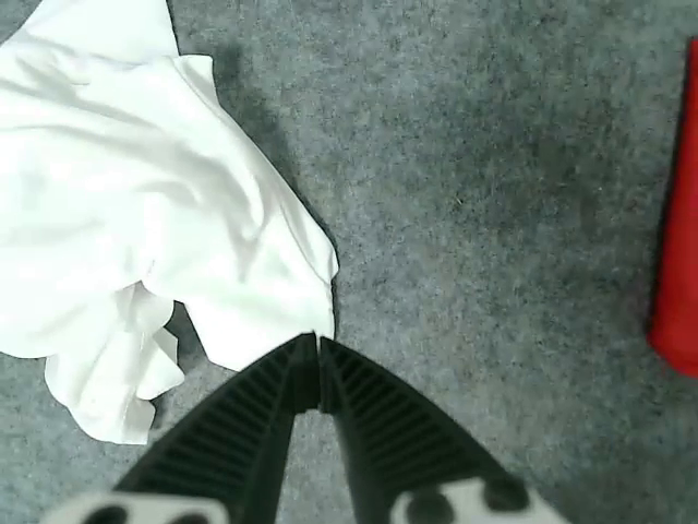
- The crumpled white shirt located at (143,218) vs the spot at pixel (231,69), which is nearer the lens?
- The crumpled white shirt located at (143,218).
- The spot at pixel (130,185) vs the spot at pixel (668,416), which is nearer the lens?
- The spot at pixel (130,185).
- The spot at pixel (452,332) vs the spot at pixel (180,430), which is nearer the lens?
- The spot at pixel (180,430).
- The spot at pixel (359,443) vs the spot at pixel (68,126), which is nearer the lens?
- The spot at pixel (359,443).
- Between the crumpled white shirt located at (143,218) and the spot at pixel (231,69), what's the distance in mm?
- 100 mm.
